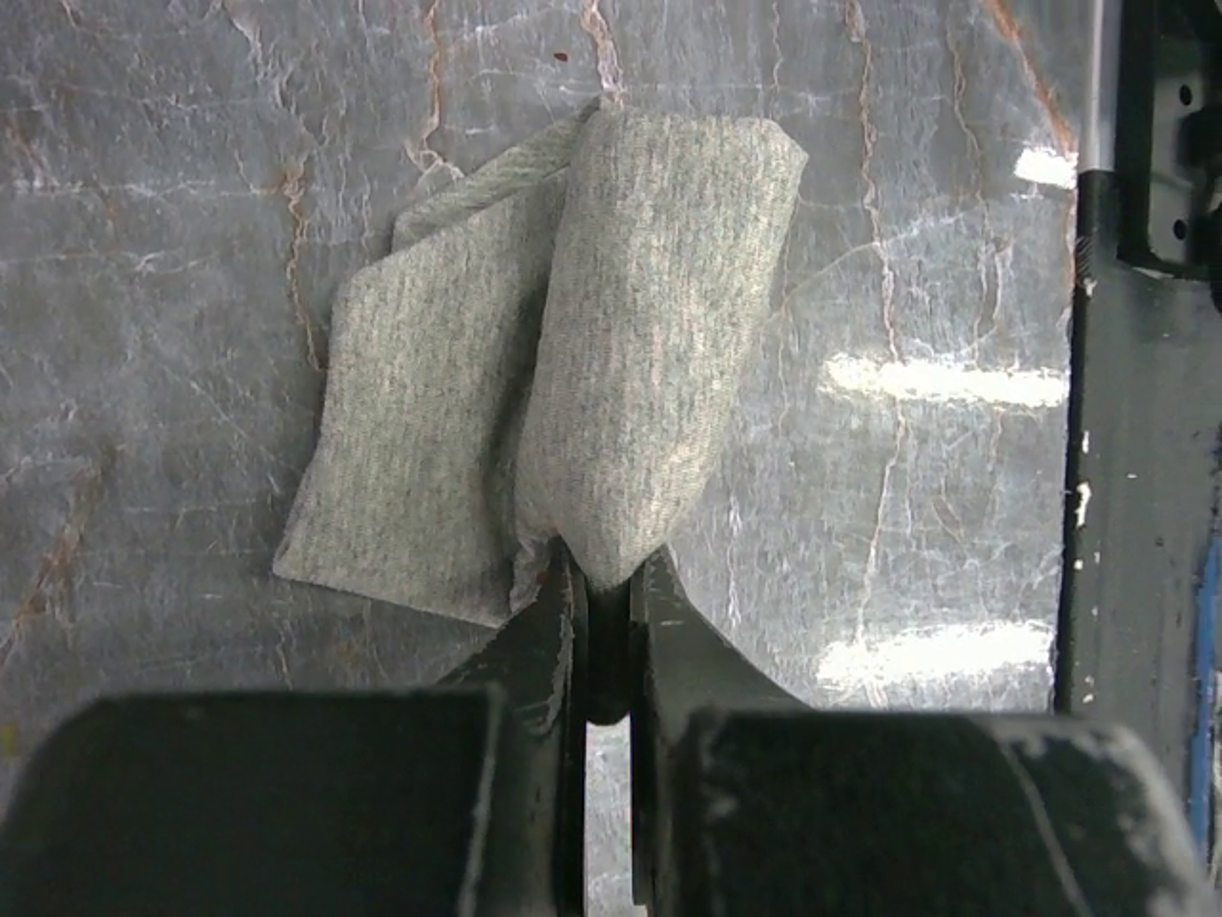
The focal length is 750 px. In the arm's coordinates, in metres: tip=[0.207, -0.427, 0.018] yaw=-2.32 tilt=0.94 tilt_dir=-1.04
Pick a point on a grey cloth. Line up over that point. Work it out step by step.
Grey cloth: pixel (447, 467)
Where the gripper would land: (594, 549)
Offset right in the image: about -0.031 m
Offset up in the image: about 0.017 m
Image right, in the arm's axes = (cos(yaw), sin(yaw)) = (cos(-2.32), sin(-2.32)) = (-0.681, -0.732)
Image up, in the arm's axes = (-sin(yaw), cos(yaw)) = (0.732, -0.681)
Move = offset right * image right + offset up * image up = -0.031 * (-0.681, -0.732) + 0.017 * (0.732, -0.681) = (0.034, 0.011) m
Goal = tip + move = (0.207, -0.427) + (0.034, 0.011) = (0.241, -0.416) m
Distance to move = sqrt(0.034^2 + 0.011^2) = 0.036 m
Lined up before moving (within 0.02 m)? 0.036 >= 0.02, so no
